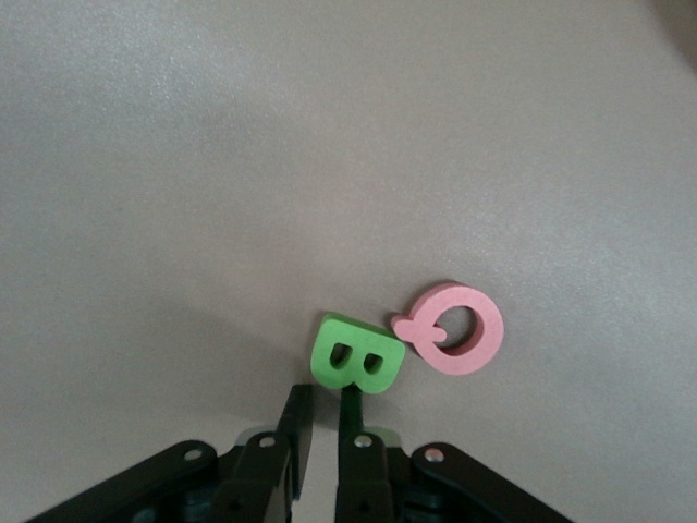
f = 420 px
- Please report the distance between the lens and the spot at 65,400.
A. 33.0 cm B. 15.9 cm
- B
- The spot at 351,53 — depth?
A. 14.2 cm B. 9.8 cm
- A
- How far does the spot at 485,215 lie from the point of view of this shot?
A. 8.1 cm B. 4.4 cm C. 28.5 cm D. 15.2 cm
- D
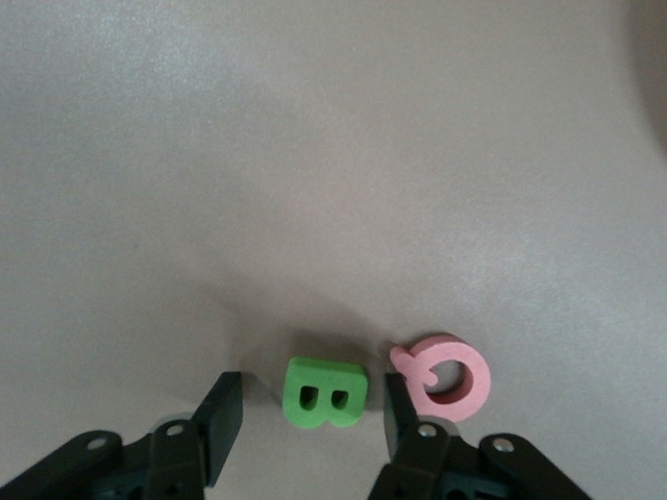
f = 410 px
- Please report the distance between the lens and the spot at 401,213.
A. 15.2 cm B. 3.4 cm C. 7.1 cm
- A
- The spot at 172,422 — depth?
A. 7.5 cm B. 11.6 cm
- B
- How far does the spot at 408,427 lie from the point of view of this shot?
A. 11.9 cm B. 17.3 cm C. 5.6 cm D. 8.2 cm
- A
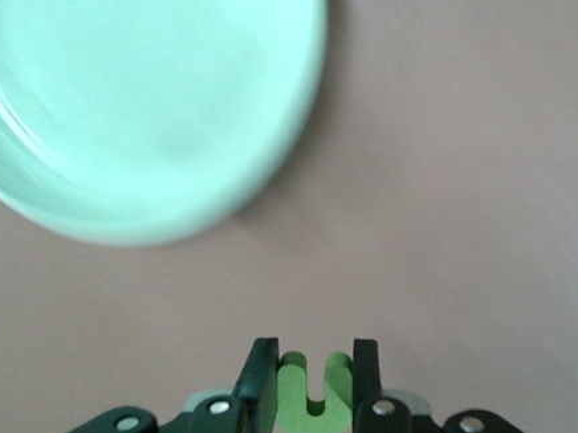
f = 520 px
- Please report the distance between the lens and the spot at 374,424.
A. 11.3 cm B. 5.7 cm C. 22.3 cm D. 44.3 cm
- A
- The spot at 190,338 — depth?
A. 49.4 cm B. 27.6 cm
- B
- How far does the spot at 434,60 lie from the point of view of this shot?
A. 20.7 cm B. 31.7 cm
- A
